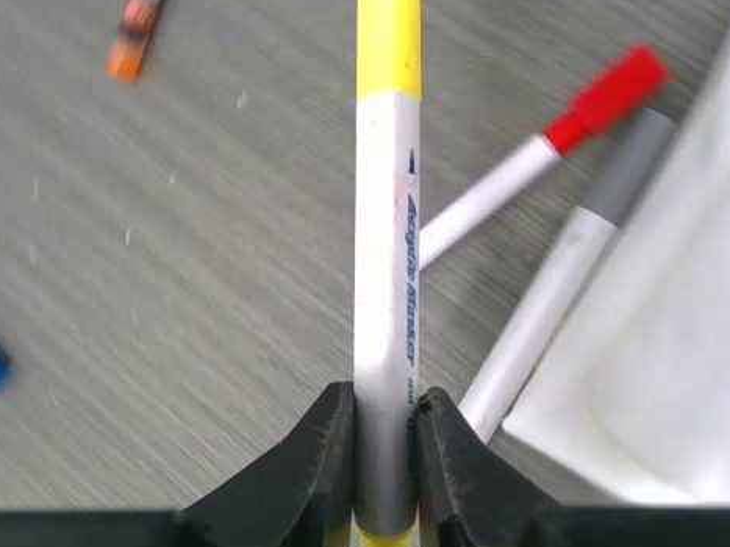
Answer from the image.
- Is point (7, 147) less than 120mm from the camera? (Y/N)
= N
- Pick the nearer of point (372, 457) and point (91, 347).
= point (372, 457)
- From the camera, how far is point (214, 149) in millimeters? Number only.
= 230
- How far away from the viewer does point (480, 393) sit in millimeters? Number only.
= 194
- How far apart are point (250, 394) and point (214, 149) in real space, point to point in millimeters? Number only.
= 83
- Tell me how far into the scene point (297, 150) sits, measured from the camera. (in millimeters) Number only.
= 220
